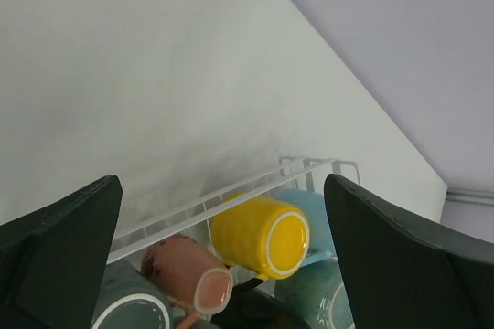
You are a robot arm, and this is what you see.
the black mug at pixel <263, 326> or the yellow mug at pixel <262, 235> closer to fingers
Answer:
The yellow mug
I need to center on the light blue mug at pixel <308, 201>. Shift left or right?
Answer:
Right
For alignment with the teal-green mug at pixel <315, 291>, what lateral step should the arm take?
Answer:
Right: 11.8 cm
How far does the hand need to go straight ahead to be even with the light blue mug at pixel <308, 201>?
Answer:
About 14.7 cm
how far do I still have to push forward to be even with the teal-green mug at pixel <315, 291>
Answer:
About 5.8 cm
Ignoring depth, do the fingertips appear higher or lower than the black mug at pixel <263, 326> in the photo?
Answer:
Higher
